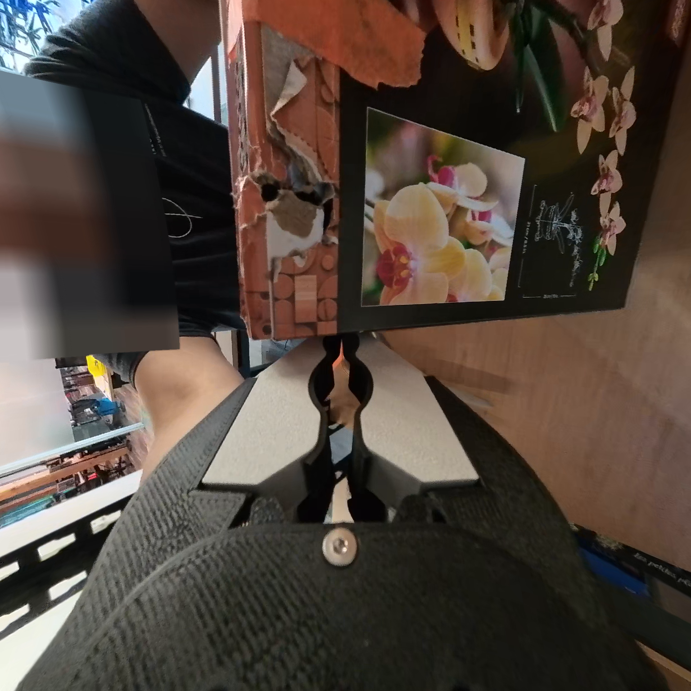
Which has the lower depth value, point (71, 58) or point (680, 498)?
Point (680, 498) is nearer the lens.

What is the true 3D distance from point (680, 498) to point (345, 339)? (in centimeters)
Roughly 31.0 cm.

How far away from the viewer does point (475, 269) sit? (in centimeters)
It's roughly 13.0 cm from the lens.

